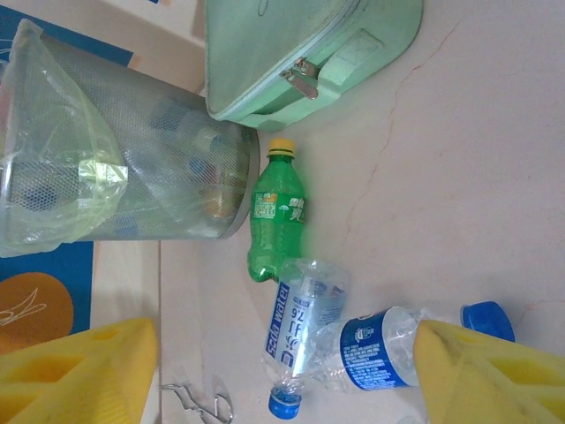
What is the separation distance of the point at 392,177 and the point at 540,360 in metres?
0.26

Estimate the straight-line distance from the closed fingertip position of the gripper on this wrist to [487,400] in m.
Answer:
0.05

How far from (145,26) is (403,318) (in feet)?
1.98

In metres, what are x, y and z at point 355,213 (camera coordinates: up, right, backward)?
(-0.001, 0.074, -0.346)

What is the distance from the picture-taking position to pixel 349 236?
1.146 feet

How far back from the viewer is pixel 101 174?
0.35m

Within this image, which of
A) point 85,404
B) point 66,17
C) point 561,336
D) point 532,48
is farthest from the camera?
point 66,17

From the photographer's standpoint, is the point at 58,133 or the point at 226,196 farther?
the point at 226,196

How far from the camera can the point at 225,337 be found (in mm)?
524

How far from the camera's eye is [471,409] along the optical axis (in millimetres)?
67

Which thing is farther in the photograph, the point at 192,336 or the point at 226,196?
the point at 192,336

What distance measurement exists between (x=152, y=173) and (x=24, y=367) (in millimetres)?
348

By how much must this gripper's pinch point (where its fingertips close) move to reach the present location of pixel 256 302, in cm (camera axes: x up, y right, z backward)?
(-8.8, -3.4, -37.3)

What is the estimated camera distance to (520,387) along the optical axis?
0.199 ft

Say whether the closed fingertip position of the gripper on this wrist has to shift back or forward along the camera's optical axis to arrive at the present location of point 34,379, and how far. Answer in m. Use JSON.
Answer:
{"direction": "back", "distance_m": 0.024}

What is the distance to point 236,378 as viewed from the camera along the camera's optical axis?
0.49m

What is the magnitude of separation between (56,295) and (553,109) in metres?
0.82

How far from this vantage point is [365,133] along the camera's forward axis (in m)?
0.34

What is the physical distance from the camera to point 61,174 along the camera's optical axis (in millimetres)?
332

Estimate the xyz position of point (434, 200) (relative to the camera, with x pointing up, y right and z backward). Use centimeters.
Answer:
(1.0, 12.5, -28.1)

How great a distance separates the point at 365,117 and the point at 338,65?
6.0 cm

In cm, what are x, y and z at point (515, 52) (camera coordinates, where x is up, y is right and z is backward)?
(11.3, 16.6, -24.3)

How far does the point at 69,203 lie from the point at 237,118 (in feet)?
0.66

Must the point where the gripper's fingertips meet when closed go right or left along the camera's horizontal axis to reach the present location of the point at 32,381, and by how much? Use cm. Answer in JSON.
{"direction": "left", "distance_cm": 4.8}

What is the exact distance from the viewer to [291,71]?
0.32 meters

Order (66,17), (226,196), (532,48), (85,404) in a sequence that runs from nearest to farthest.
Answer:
1. (85,404)
2. (532,48)
3. (226,196)
4. (66,17)
